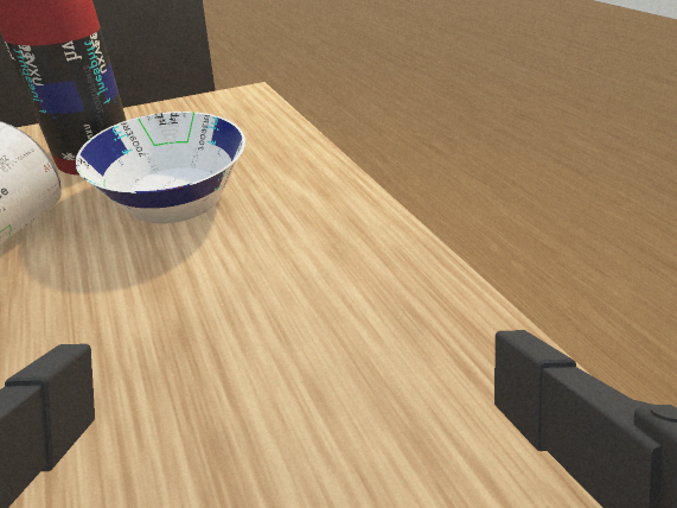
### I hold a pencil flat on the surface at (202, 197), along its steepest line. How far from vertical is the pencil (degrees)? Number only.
28

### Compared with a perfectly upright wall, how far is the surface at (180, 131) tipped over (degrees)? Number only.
28

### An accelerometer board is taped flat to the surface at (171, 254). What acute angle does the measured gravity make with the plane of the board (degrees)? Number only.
90

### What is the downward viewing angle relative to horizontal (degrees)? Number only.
42

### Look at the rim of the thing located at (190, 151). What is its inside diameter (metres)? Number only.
0.122

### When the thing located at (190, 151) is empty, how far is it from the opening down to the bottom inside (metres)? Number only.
0.042

